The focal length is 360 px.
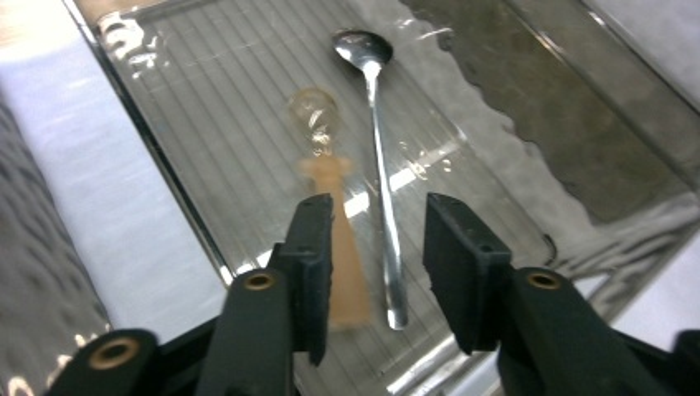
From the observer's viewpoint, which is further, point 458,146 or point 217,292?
point 458,146

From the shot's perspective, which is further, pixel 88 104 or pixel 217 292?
pixel 88 104

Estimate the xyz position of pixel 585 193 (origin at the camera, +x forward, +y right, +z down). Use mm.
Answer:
(165, 109, -2)

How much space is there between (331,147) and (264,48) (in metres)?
0.078

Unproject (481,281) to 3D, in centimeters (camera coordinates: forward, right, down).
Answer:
(7.4, 2.7, 1.7)

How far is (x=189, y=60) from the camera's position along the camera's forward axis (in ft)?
0.672

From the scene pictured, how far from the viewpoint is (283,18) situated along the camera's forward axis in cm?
22.9

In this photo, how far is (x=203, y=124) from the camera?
0.190 meters

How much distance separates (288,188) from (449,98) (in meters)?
0.108

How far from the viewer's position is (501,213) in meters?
0.198

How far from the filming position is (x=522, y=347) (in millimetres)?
63

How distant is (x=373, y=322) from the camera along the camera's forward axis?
0.165 meters

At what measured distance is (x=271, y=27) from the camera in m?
0.225

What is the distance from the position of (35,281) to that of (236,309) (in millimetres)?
139

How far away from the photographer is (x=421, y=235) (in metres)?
0.186

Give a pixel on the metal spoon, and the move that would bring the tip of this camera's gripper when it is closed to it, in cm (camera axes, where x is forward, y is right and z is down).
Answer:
(380,165), offset (8.2, 0.7, -2.5)

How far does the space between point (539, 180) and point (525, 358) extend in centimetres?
14.4

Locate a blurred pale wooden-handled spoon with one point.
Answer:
(337, 248)
